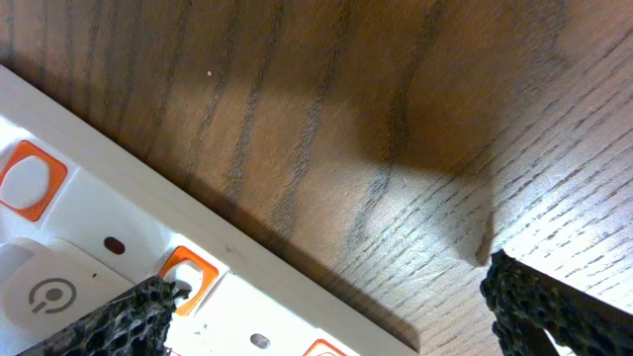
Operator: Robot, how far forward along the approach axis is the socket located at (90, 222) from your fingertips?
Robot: 0.9 cm
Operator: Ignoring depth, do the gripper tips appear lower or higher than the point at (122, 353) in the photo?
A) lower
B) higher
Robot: B)
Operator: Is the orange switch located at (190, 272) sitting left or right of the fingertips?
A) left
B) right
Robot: A)
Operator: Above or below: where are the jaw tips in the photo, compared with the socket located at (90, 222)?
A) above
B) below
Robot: B)
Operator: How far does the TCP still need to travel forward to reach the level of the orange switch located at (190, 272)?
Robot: 0.5 cm
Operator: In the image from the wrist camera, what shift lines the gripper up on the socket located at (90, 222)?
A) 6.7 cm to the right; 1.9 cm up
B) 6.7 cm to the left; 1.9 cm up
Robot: B)
